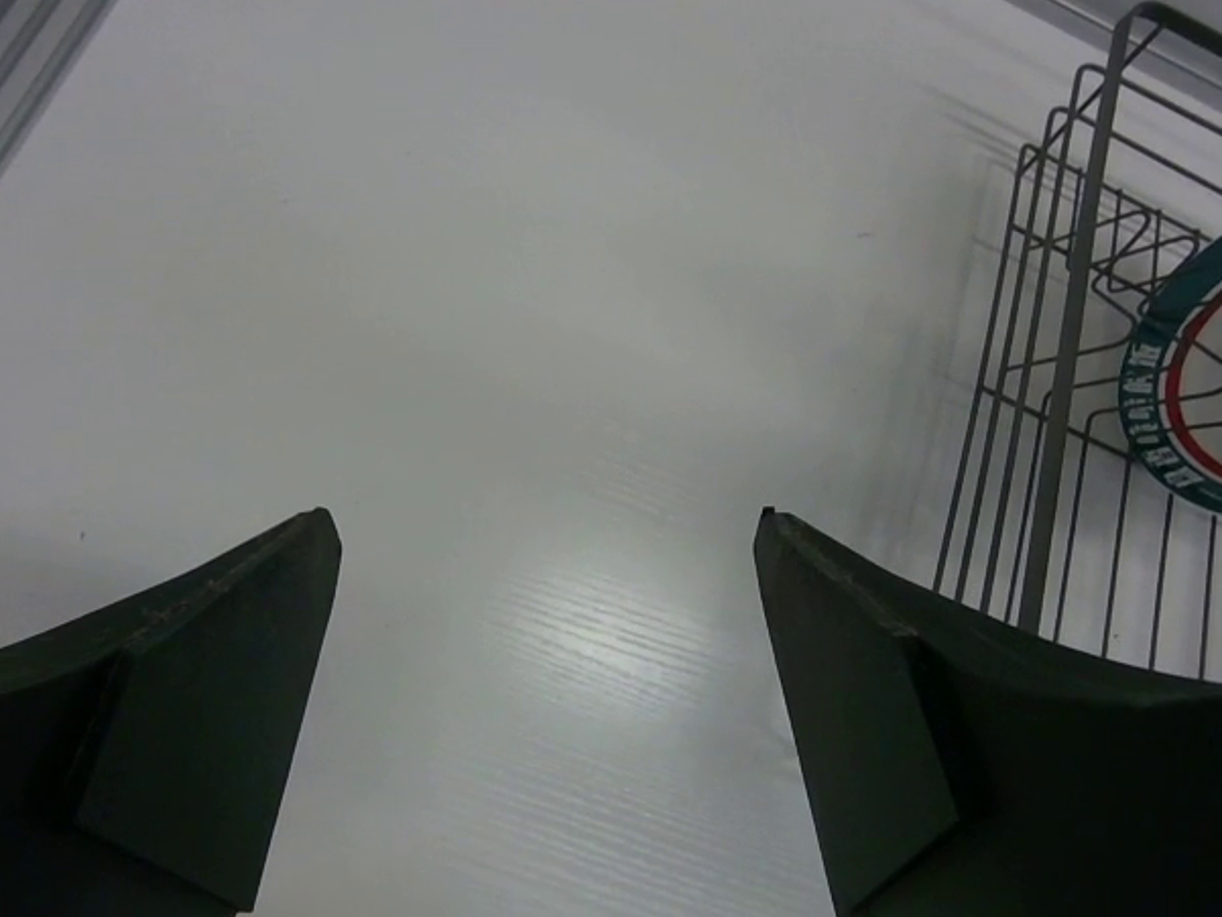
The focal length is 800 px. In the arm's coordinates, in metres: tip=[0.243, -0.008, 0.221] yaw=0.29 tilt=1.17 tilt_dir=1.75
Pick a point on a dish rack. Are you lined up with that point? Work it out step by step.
Dish rack: at (1080, 574)
Going straight down, the gripper lands at: (440, 610)
Offset right in the picture ~ 0.343 m
Offset up in the picture ~ 0.020 m
Picture right, in the arm's axes = (cos(yaw), sin(yaw)) = (cos(0.29), sin(0.29)) = (0.958, 0.286)
Picture up, in the arm's axes = (-sin(yaw), cos(yaw)) = (-0.286, 0.958)
Move = offset right * picture right + offset up * picture up = 0.343 * (0.958, 0.286) + 0.020 * (-0.286, 0.958) = (0.323, 0.117) m
New position = tip + move = (0.243, -0.008) + (0.323, 0.117) = (0.566, 0.109) m
Distance to move = sqrt(0.323**2 + 0.117**2) = 0.344 m
Lined up (within 0.02 m)? 0.344 >= 0.02, so no
